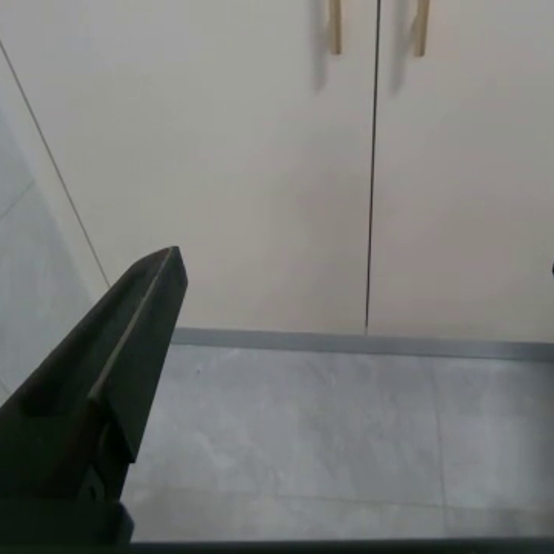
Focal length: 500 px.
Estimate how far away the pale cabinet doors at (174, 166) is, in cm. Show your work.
True size ≈ 38.2 cm
Opposite edges: (59, 166), (370, 166)
Size in pixels = 370 - 59 = 311 px
Distance from the camera = focal length * true size / size in pixels = 500 * 38.2 / 311 = 61.4 cm
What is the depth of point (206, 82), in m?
0.53
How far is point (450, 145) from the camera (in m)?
0.56
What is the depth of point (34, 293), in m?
0.64
